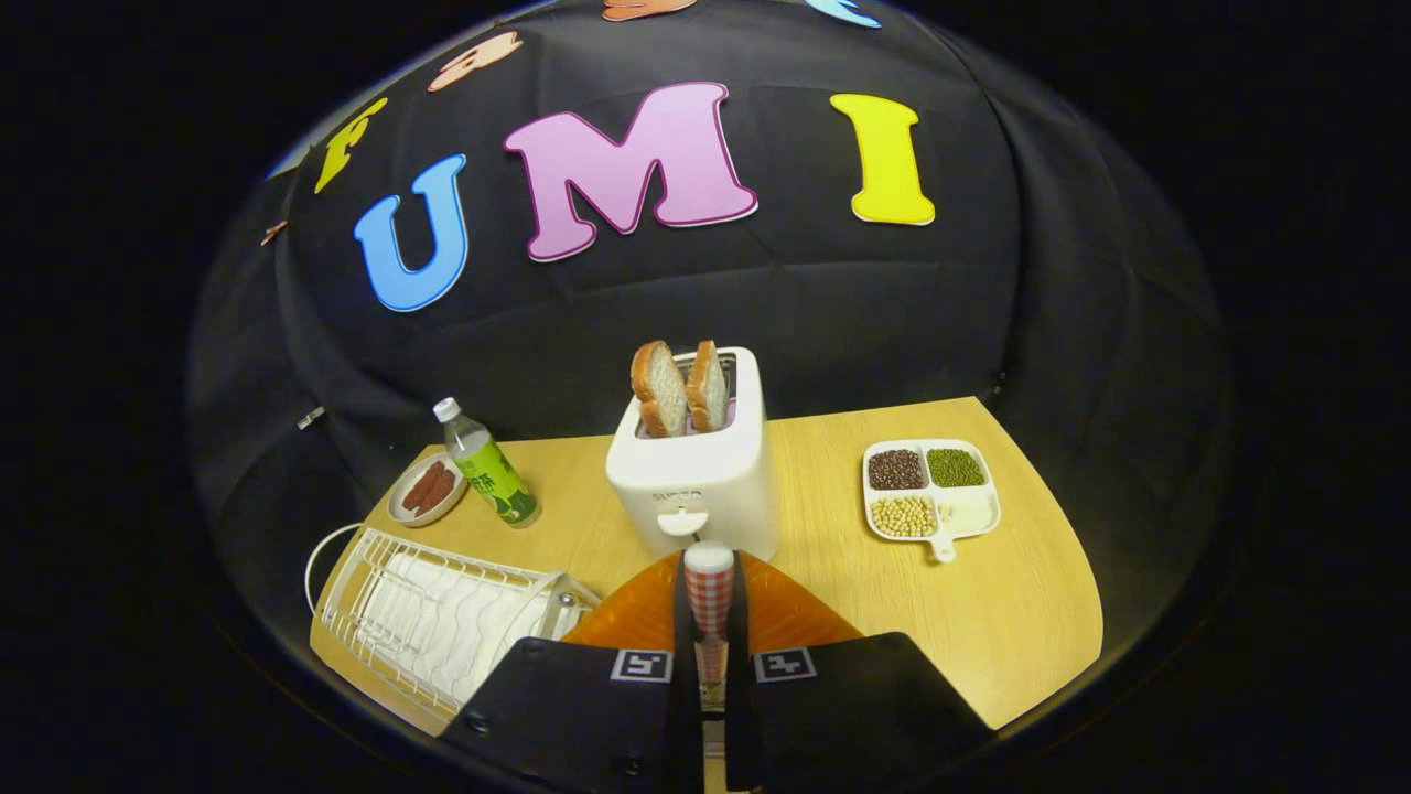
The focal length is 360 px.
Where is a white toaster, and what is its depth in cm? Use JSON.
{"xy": [692, 481], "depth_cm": 23.7}
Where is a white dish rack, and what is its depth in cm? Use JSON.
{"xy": [453, 619], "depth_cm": 26.3}
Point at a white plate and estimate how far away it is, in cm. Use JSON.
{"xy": [972, 500], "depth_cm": 30.5}
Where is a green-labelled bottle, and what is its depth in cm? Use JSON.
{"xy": [477, 455], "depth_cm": 33.8}
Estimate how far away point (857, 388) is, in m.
0.624
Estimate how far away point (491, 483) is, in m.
0.356
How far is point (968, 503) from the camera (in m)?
0.304
